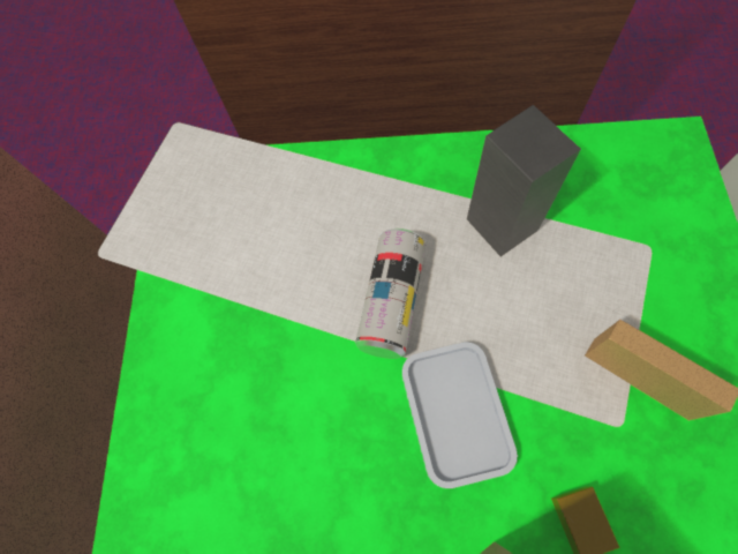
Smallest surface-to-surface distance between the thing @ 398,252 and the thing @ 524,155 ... 7 cm
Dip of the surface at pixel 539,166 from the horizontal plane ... 1 degree
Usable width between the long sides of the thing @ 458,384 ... 8 cm
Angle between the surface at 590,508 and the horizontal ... 0 degrees
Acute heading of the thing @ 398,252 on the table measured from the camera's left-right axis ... 78 degrees
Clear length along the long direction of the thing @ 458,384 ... 12 cm
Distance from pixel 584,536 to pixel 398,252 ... 31 cm
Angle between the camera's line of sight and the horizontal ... 68 degrees
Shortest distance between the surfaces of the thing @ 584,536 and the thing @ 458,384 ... 4 cm
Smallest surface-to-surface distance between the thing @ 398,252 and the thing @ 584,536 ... 19 cm
